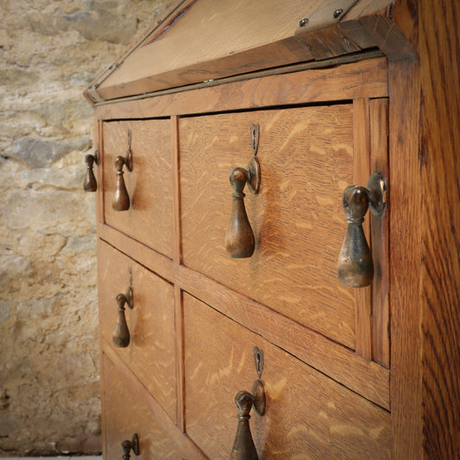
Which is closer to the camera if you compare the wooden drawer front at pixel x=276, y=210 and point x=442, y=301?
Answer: point x=442, y=301
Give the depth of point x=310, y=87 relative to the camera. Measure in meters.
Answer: roughly 0.629 m
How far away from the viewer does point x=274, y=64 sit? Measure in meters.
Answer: roughly 0.664 m
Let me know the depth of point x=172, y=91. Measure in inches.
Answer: roughly 34.2 in
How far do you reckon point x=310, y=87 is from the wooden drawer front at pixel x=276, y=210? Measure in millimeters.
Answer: roughly 103 mm
